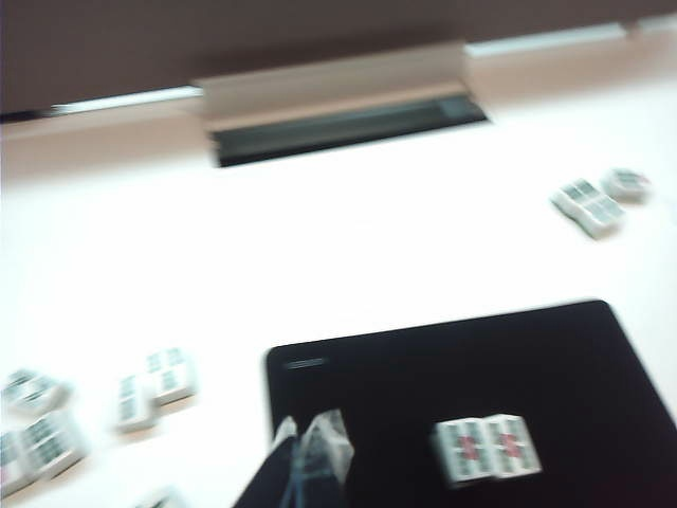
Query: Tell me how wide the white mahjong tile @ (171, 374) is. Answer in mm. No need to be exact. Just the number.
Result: 36
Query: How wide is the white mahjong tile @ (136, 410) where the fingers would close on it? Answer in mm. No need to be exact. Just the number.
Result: 29
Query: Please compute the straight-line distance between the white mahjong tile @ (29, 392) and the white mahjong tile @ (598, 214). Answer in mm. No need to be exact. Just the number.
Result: 599
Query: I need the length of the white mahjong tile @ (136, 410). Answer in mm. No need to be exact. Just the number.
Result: 45
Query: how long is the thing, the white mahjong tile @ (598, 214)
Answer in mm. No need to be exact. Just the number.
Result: 73
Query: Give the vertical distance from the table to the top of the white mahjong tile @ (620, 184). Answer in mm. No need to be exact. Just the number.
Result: 25
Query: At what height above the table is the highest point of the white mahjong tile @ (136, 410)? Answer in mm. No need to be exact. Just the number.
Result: 23
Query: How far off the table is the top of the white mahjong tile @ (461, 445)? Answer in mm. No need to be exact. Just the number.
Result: 49
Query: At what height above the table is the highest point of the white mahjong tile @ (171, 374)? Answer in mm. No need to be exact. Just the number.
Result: 23
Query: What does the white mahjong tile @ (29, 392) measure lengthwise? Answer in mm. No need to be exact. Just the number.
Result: 50
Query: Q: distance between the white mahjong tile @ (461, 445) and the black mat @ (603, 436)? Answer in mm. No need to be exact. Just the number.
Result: 148
